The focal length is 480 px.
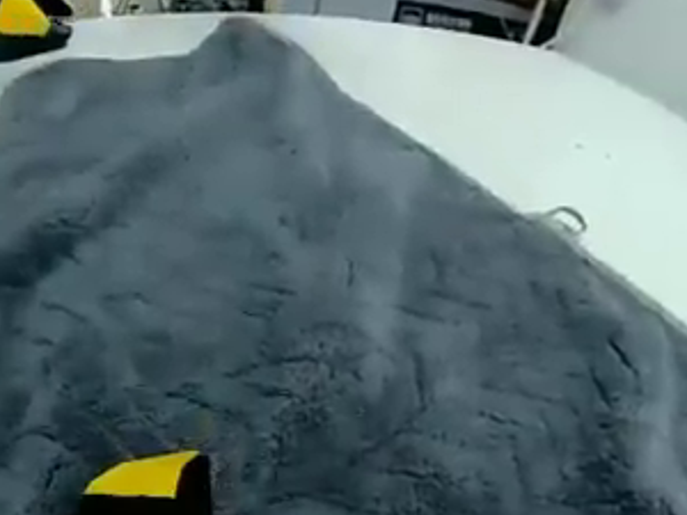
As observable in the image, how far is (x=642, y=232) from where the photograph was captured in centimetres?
29.9

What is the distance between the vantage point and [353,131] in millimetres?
316

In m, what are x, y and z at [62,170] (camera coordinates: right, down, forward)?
(-0.159, -0.045, 0.234)

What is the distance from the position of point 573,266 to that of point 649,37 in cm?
260.8

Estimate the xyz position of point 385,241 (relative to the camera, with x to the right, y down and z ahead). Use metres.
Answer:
(0.019, -0.007, 0.220)

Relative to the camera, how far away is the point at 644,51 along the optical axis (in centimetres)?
206.9

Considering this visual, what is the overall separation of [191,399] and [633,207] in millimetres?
342

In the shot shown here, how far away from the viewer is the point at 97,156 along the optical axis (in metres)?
0.25

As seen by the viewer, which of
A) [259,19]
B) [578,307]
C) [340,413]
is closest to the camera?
[340,413]

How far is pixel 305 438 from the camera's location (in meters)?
0.14

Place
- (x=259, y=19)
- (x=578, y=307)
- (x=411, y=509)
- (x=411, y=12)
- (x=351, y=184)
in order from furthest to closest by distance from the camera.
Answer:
(x=411, y=12), (x=259, y=19), (x=351, y=184), (x=578, y=307), (x=411, y=509)

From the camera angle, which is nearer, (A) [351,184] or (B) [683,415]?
(B) [683,415]

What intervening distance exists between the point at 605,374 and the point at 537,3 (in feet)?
9.20

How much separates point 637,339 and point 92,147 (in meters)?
0.31

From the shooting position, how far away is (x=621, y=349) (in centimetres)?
18.1

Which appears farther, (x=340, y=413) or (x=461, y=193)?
(x=461, y=193)

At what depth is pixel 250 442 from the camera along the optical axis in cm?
13.6

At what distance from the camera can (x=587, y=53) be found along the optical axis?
7.588 feet

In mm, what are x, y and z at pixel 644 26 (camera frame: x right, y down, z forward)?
(1544, -1275, 2020)

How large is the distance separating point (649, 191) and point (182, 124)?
0.39 m

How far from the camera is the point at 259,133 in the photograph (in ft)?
0.95

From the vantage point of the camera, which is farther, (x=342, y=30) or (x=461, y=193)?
(x=342, y=30)
